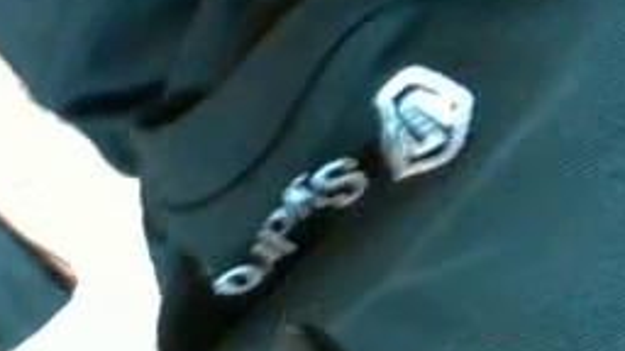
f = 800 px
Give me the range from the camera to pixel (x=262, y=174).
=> Approximately 5 in.
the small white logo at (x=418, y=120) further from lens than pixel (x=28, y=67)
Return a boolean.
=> false
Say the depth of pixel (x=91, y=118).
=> It's 8 in away.
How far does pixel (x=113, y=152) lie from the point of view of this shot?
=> 8 in, roughly.
